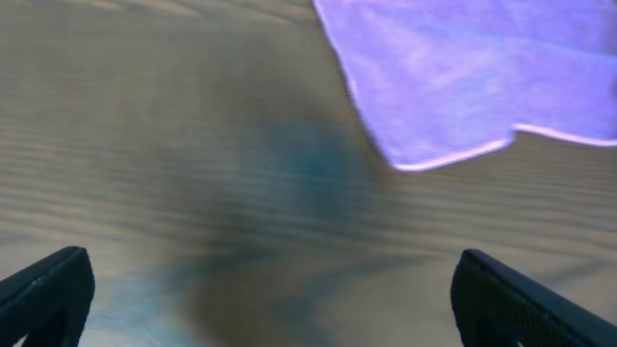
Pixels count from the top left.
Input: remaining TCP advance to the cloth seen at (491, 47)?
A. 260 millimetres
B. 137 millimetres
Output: A.
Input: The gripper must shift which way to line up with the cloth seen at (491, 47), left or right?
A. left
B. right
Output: B.
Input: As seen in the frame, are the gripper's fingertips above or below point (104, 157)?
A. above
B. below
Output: B.
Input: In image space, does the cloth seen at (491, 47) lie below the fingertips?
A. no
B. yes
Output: A.
